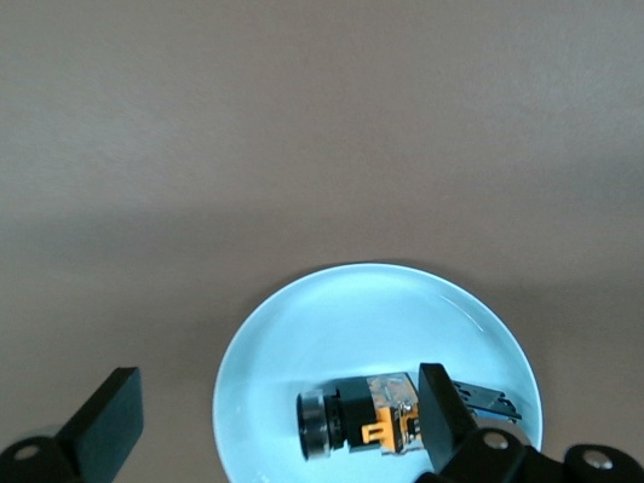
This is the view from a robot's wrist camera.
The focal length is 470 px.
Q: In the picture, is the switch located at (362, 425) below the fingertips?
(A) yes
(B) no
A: A
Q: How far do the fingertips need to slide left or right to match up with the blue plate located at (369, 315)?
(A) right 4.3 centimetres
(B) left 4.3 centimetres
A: A
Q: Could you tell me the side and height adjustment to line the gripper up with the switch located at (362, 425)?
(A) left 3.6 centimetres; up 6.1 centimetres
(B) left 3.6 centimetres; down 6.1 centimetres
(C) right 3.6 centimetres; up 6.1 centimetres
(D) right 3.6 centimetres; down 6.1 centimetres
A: D
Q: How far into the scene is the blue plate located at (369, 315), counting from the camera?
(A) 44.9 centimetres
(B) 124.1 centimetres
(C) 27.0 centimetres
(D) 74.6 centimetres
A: C
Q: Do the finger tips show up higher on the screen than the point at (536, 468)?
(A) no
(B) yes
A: B
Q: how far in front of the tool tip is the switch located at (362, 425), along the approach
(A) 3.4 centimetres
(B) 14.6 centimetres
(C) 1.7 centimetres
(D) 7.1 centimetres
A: D
